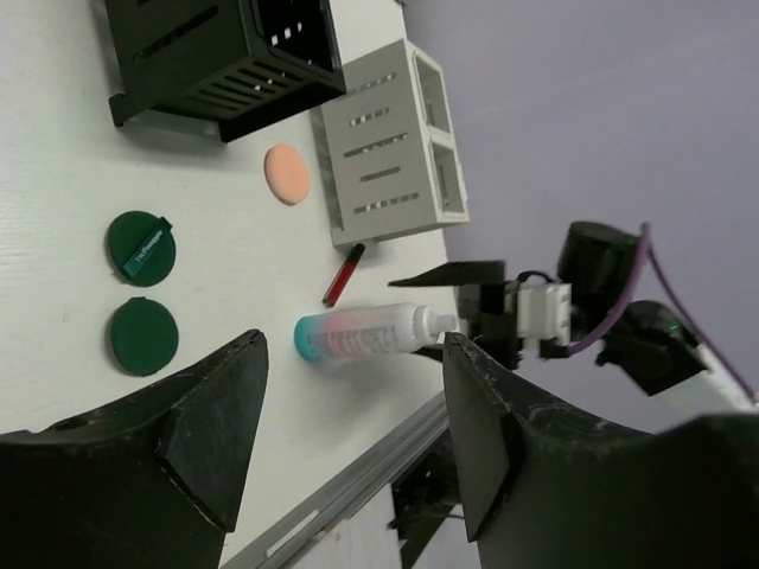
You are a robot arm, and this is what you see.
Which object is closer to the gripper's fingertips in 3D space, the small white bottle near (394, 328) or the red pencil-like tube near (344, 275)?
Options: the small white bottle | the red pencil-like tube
the small white bottle
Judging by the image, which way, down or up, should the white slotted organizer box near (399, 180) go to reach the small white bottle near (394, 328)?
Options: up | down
down
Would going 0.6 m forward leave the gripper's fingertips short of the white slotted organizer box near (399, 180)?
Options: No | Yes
No
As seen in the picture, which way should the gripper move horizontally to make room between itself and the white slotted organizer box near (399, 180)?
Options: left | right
left
